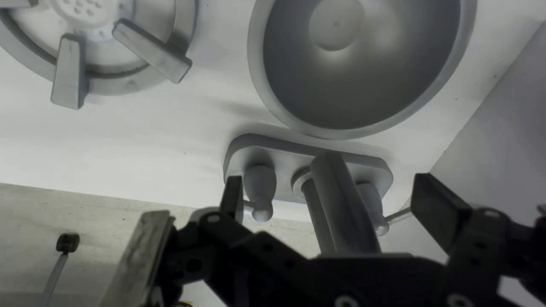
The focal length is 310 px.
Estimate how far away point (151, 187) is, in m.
0.301
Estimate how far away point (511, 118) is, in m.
0.242
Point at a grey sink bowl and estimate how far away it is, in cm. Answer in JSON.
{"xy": [353, 59], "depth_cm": 24.8}
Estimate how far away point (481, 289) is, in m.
0.074
